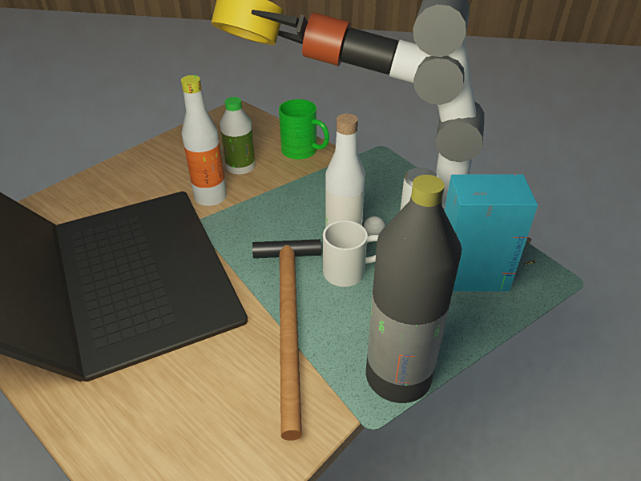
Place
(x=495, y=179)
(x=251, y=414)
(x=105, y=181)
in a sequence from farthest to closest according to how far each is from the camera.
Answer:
(x=105, y=181) > (x=495, y=179) > (x=251, y=414)

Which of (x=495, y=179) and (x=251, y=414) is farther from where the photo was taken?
(x=495, y=179)

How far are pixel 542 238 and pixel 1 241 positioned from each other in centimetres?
172.6

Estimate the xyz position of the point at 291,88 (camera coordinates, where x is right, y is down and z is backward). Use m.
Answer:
(-0.151, -0.783, -2.841)

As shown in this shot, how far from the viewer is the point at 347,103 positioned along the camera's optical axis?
2724 millimetres

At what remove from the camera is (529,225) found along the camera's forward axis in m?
0.75

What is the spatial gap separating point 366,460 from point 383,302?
0.90 m

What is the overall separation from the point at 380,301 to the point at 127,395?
35.8 centimetres

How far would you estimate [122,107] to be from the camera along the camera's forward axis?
2703 millimetres

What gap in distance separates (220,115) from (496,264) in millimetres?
729

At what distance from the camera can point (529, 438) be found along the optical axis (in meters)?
1.41

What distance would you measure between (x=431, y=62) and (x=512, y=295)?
14.37 inches

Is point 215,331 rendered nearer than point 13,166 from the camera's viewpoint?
Yes

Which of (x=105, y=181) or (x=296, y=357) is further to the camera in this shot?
(x=105, y=181)

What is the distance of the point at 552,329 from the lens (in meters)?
1.67

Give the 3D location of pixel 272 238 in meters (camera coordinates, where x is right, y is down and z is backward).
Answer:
(-0.082, -0.003, -0.934)

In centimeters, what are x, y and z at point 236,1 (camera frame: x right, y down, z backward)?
(-11.9, -33.9, -78.1)

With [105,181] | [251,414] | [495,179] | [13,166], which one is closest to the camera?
[251,414]

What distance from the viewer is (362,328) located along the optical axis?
0.79m

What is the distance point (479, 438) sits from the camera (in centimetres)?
140.7

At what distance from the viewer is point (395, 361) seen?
646 mm

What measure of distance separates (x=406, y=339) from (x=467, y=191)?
0.25 metres

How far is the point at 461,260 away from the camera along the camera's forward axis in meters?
0.80
